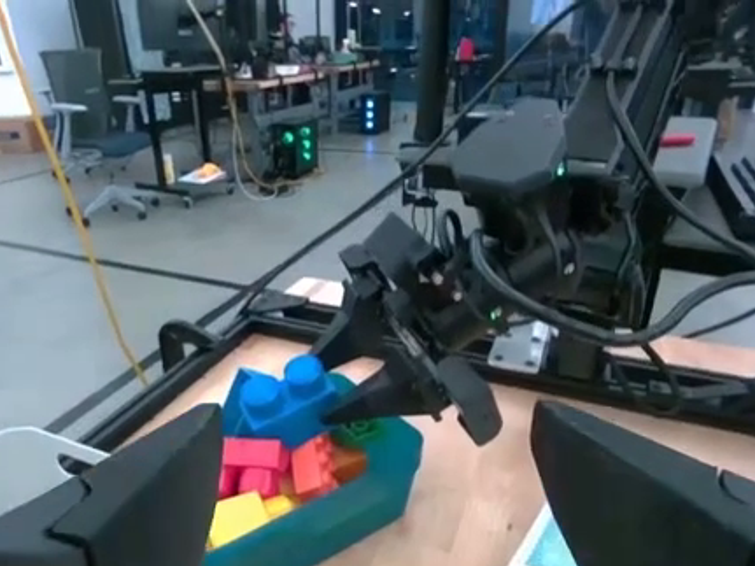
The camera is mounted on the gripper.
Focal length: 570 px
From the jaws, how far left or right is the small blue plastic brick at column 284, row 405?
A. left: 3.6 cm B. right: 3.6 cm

A

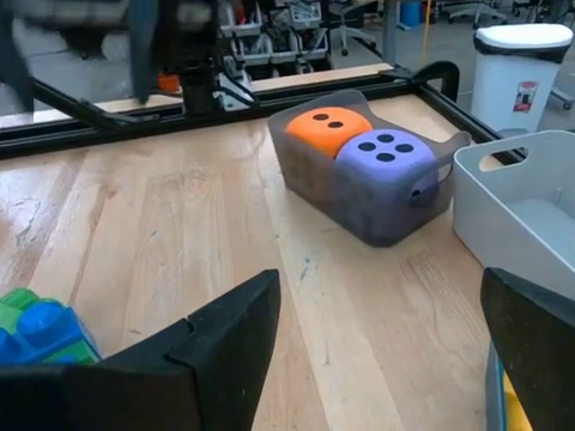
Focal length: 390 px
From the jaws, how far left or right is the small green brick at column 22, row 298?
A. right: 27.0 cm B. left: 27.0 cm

B

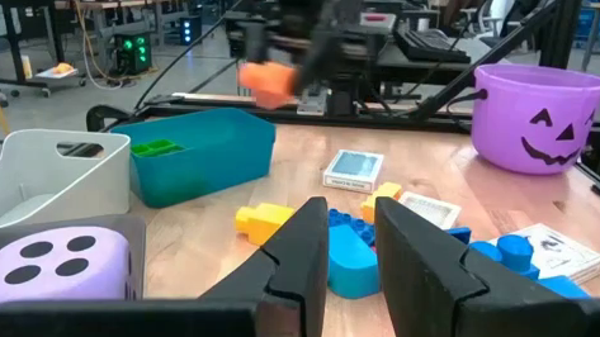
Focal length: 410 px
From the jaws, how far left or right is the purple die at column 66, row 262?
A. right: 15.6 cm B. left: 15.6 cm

B

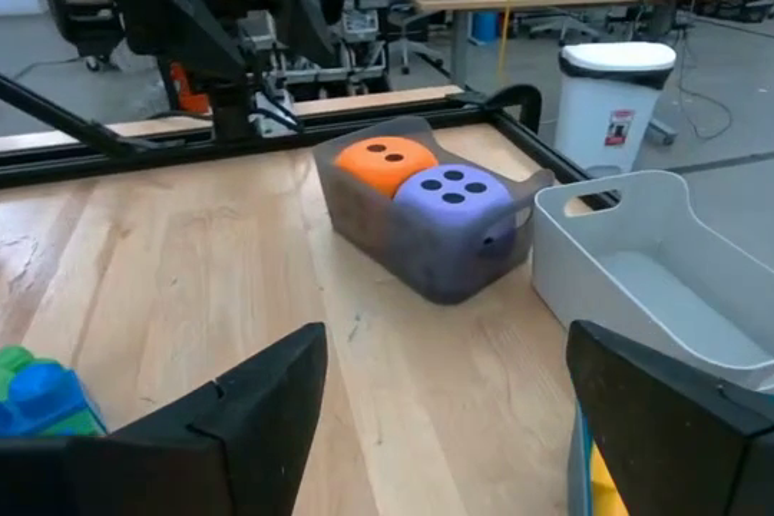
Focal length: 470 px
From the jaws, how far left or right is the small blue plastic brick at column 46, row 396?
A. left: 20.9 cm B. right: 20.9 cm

A

